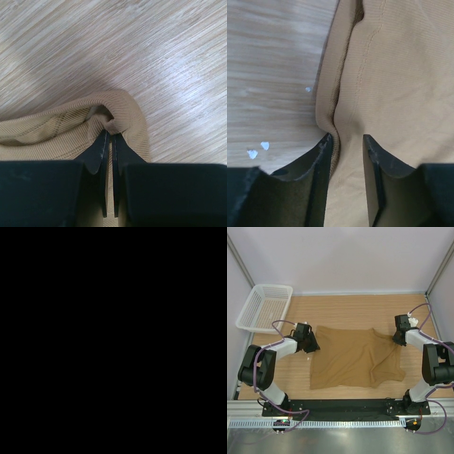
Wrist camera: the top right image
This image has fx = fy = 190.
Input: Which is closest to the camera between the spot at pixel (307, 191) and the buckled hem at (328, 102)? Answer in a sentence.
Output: Checking the spot at pixel (307, 191) against the buckled hem at (328, 102), the one with less depth is the spot at pixel (307, 191).
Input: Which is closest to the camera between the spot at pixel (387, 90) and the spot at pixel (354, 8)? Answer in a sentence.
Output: Checking the spot at pixel (387, 90) against the spot at pixel (354, 8), the one with less depth is the spot at pixel (354, 8).
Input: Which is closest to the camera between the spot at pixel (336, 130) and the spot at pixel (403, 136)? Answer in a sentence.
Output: Checking the spot at pixel (336, 130) against the spot at pixel (403, 136), the one with less depth is the spot at pixel (336, 130).
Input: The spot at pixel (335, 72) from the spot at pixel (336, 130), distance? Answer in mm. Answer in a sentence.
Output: The Euclidean distance from the spot at pixel (335, 72) to the spot at pixel (336, 130) measures 47 millimetres.
